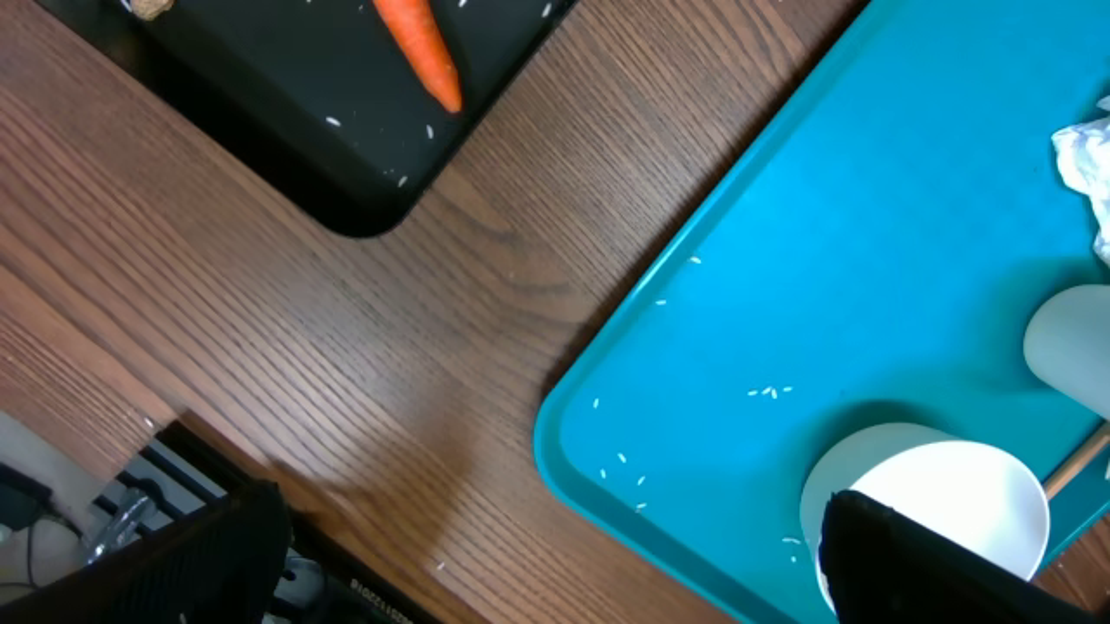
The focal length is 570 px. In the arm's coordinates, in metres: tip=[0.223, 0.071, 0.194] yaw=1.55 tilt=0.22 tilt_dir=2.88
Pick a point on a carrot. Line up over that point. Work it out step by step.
Carrot: at (425, 59)
Spot straight below the gripper: (534, 284)
Gap right in the image ≈ -0.048 m
Gap up in the image ≈ 0.103 m
Image right, in the arm's axes = (cos(yaw), sin(yaw)) = (cos(1.55), sin(1.55)) = (0.021, 1.000)
Image up, in the arm's axes = (-sin(yaw), cos(yaw)) = (-1.000, 0.021)
Move = gap right · image right + gap up · image up = -0.048 · (0.021, 1.000) + 0.103 · (-1.000, 0.021) = (-0.104, -0.046) m
New position = tip + move = (0.223, 0.071) + (-0.104, -0.046) = (0.119, 0.025) m
Distance to move = √((-0.104)² + (-0.046)²) = 0.114 m
Lined up before the move (within 0.02 m)? 0.114 ≥ 0.02, so no
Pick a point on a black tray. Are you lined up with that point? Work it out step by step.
Black tray: at (264, 66)
Spot straight below the gripper: (534, 284)
Gap right in the image ≈ -0.125 m
Gap up in the image ≈ 0.103 m
Image right, in the arm's axes = (cos(yaw), sin(yaw)) = (cos(1.55), sin(1.55)) = (0.021, 1.000)
Image up, in the arm's axes = (-sin(yaw), cos(yaw)) = (-1.000, 0.021)
Move = gap right · image right + gap up · image up = -0.125 · (0.021, 1.000) + 0.103 · (-1.000, 0.021) = (-0.106, -0.123) m
New position = tip + move = (0.223, 0.071) + (-0.106, -0.123) = (0.117, -0.052) m
Distance to move = √((-0.106)² + (-0.123)²) = 0.162 m
Lined up (within 0.02 m)? 0.162 ≥ 0.02, so no
